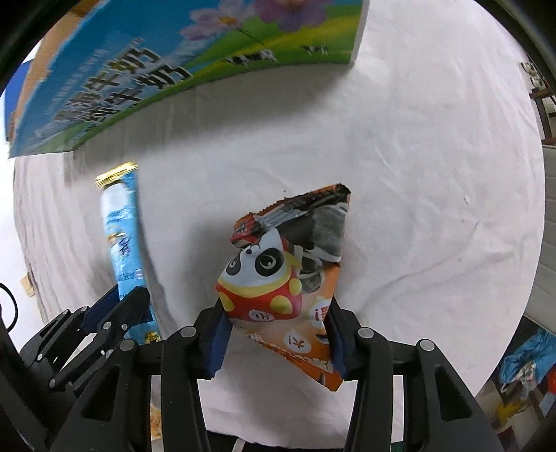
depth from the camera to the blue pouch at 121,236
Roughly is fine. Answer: About 5 inches from the camera.
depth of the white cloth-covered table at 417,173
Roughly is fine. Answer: About 4 inches from the camera.
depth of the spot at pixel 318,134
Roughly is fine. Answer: About 5 inches from the camera.
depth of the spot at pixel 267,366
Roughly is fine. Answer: About 6 inches from the camera.
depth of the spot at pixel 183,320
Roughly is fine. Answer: About 6 inches from the camera.
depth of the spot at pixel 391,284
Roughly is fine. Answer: About 5 inches from the camera.
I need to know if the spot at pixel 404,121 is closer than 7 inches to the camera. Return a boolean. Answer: True
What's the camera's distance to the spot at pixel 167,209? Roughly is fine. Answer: Close to 5 inches.
